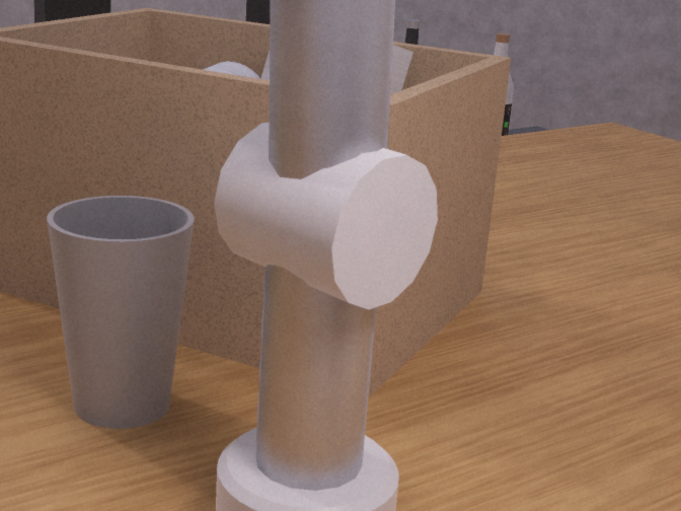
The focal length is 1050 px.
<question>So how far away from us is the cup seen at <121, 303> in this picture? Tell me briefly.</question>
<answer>The cup seen at <121, 303> sits about 51.5 cm away.</answer>
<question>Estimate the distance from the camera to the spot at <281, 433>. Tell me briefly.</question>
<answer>It's 43.8 cm away.</answer>
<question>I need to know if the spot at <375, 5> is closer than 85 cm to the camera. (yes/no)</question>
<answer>yes</answer>
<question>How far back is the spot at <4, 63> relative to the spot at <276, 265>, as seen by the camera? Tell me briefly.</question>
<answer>The gap is 22.9 cm.</answer>
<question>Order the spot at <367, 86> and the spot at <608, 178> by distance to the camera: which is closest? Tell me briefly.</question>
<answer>The spot at <367, 86> is closest.</answer>
